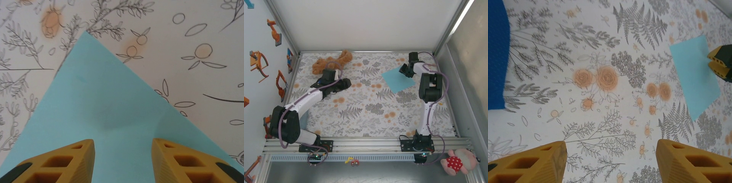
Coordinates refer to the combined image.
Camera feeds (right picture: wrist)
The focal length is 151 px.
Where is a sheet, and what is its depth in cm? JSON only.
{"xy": [694, 72], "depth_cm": 39.7}
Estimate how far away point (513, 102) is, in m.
0.172
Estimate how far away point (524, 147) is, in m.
0.174
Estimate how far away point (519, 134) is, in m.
0.172
